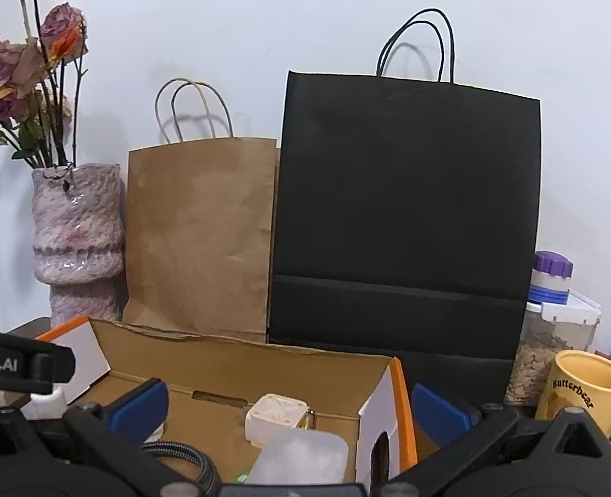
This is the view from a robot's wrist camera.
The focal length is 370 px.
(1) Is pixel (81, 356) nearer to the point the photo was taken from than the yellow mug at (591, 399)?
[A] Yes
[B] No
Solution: B
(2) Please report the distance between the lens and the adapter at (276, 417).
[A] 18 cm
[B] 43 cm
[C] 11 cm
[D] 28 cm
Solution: D
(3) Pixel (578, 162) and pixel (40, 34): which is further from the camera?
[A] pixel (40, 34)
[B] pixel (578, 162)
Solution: B
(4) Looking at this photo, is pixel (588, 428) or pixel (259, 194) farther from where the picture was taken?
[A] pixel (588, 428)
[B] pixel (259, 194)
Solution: B
